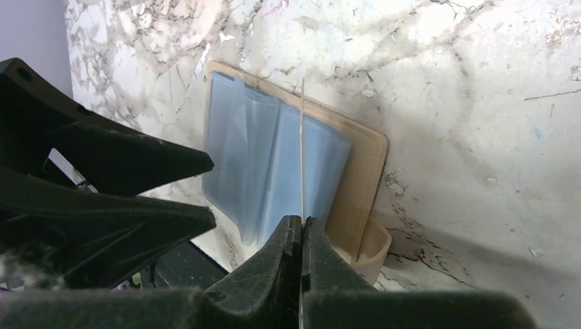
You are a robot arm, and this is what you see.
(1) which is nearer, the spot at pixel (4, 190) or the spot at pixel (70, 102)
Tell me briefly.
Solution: The spot at pixel (4, 190) is nearer the lens.
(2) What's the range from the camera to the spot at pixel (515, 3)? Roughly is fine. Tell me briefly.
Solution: Maybe 12 centimetres.
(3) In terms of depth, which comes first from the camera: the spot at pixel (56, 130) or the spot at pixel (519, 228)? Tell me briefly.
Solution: Pretty sure it's the spot at pixel (519, 228).
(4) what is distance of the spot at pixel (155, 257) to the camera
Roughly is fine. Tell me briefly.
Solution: The spot at pixel (155, 257) sits about 22 centimetres away.
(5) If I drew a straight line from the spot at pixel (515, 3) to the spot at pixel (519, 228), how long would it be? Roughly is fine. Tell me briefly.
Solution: My estimate is 8 centimetres.
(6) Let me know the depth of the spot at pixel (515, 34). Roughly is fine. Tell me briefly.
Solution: 12 centimetres or so.
